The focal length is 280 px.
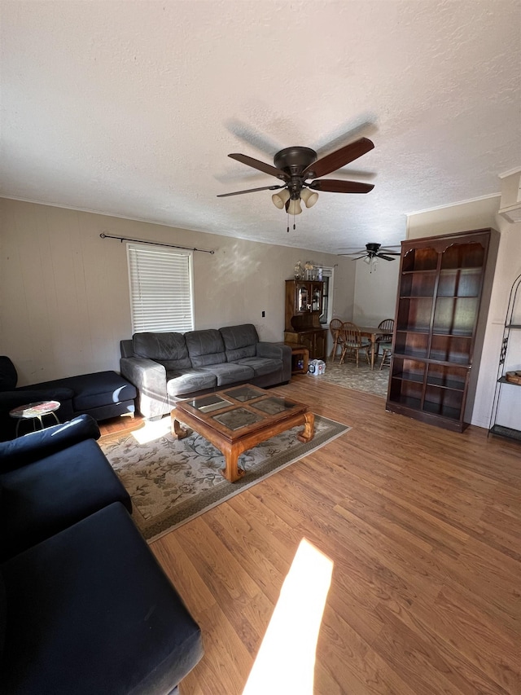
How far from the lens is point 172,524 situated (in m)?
1.75

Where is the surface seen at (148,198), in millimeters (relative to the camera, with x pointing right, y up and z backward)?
(-1164, 1549, -2867)

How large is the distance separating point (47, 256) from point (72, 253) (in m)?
0.24

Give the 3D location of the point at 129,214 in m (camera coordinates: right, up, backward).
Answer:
(-1.63, 1.66, -3.44)

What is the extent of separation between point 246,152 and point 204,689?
2.83 m

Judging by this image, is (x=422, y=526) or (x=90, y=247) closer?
(x=422, y=526)

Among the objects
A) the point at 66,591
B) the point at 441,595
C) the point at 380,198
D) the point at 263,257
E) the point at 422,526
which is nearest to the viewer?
the point at 66,591

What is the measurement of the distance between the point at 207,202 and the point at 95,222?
1.44 m

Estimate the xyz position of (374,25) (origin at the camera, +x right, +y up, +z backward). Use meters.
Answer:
(0.44, 1.24, -1.06)

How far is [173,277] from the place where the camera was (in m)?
4.04

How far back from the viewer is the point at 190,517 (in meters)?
1.81

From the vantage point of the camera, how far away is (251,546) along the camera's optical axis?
1607 millimetres

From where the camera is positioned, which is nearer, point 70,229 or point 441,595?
point 441,595

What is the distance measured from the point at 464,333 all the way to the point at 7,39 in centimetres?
396

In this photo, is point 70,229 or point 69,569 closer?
point 69,569

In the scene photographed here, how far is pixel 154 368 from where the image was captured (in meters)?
3.17

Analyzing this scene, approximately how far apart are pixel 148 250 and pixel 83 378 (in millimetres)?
1846

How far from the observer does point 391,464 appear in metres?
2.40

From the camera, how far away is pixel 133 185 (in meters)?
2.54

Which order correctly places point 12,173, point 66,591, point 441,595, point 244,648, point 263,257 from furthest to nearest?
1. point 263,257
2. point 12,173
3. point 441,595
4. point 244,648
5. point 66,591

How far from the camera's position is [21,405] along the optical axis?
94.1 inches

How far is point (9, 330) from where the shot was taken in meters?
2.92

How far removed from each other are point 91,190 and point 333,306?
17.0 ft
